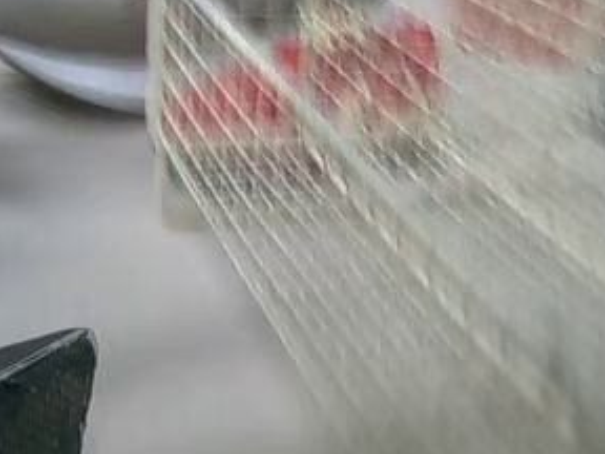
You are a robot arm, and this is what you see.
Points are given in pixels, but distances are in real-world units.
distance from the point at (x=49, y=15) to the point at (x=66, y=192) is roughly 10.1 cm
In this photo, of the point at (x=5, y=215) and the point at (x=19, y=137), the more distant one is the point at (x=19, y=137).
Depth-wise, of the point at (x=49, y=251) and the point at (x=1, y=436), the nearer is the point at (x=1, y=436).
